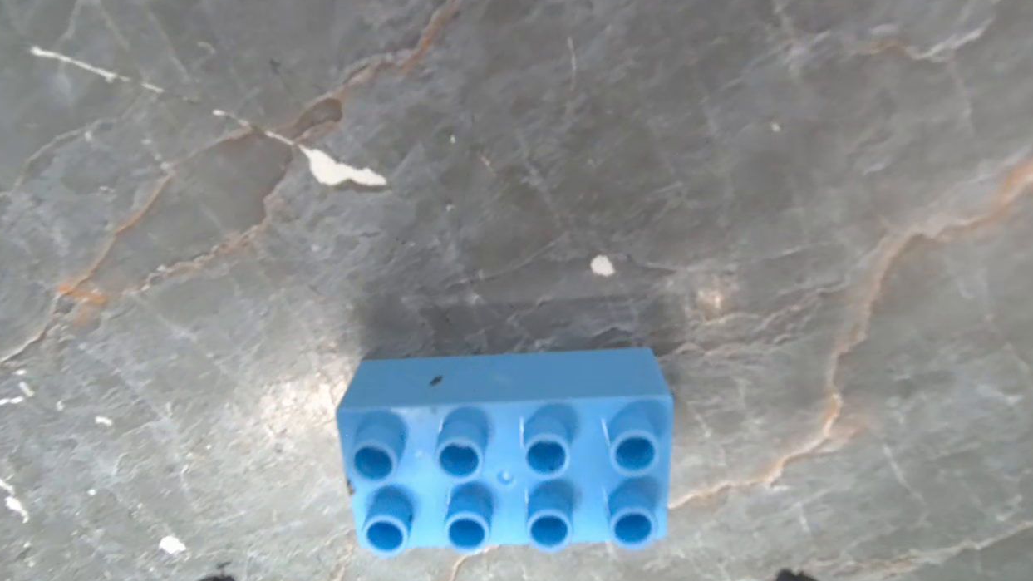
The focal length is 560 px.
The estimate for the length of the blue lego brick at pixel (494,450) is 60 mm.
In camera coordinates, the blue lego brick at pixel (494,450) has a depth of 104 mm.
